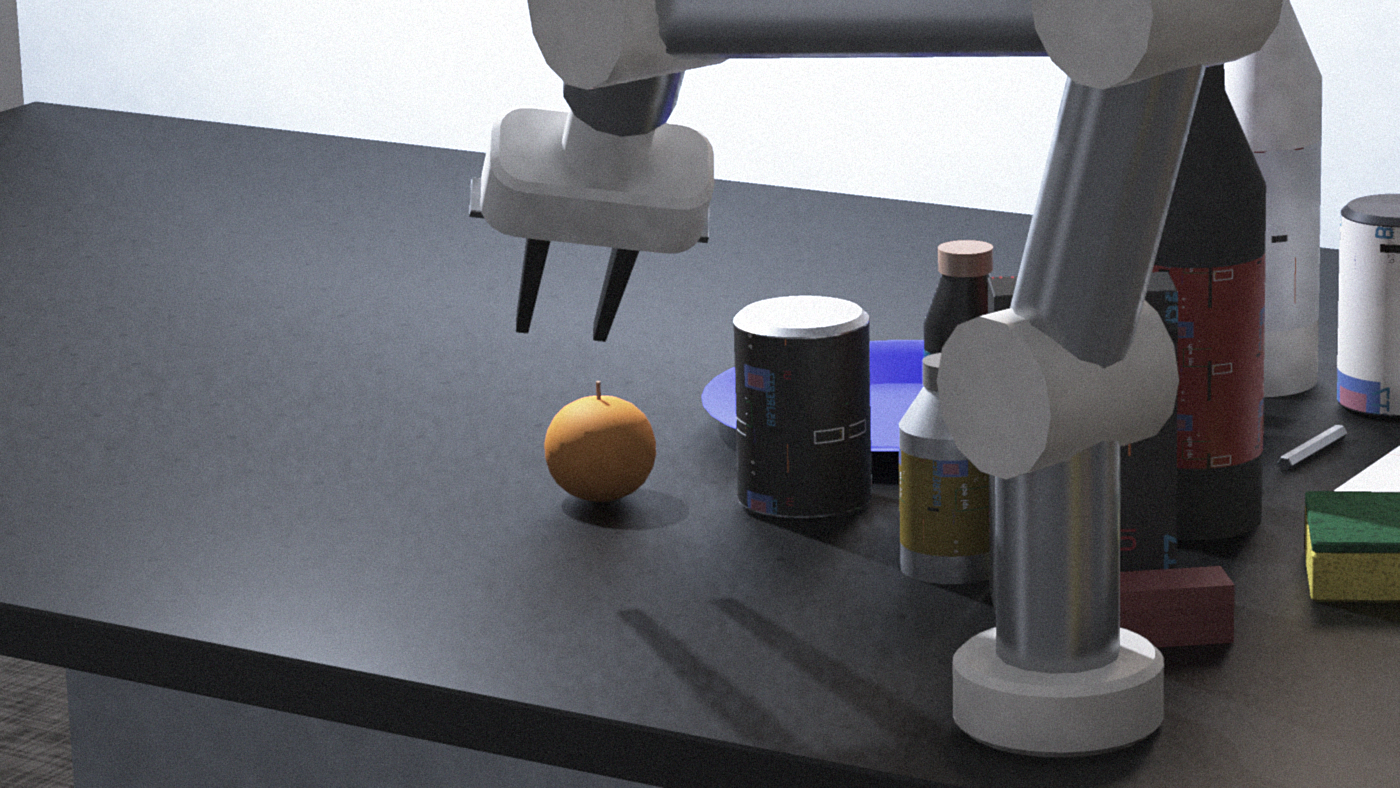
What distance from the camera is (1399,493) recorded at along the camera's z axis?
7.140 ft

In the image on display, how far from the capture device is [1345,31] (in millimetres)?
2754

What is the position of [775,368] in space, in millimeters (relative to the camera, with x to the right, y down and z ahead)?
(41, -14, 2234)

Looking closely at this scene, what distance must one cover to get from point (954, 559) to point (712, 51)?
34.2cm

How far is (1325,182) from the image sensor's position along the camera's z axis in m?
2.789

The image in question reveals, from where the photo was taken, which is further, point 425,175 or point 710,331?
point 425,175

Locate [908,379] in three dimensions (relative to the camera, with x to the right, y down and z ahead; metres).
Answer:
(0.126, -0.009, 2.503)

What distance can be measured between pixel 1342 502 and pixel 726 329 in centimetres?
58.2

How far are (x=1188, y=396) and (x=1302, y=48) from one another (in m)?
0.326

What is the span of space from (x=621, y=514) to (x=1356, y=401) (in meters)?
0.451

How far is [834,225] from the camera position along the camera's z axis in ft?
9.500

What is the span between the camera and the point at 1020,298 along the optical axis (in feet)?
6.169

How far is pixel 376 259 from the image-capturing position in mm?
2837

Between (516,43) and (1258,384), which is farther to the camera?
(516,43)

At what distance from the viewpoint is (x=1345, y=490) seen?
7.370 ft

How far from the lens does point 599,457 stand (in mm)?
2272

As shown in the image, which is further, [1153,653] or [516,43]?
[516,43]
